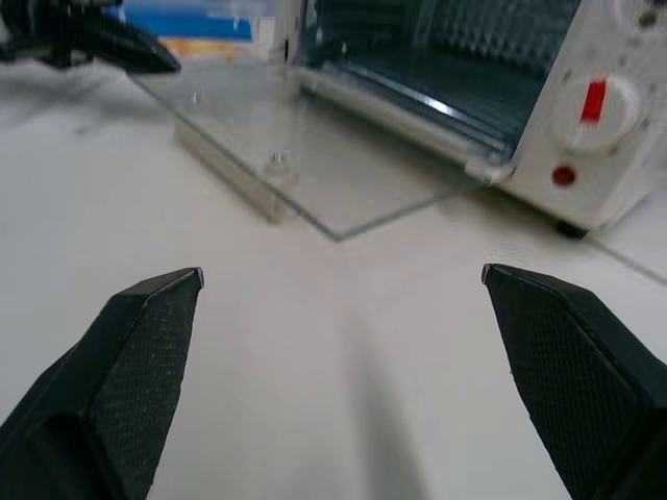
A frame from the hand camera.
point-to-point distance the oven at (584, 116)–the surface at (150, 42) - 29.2 centimetres
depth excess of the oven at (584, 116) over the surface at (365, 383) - 6.2 centimetres
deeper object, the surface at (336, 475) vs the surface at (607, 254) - The surface at (607, 254)
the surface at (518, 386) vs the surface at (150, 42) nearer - The surface at (518, 386)
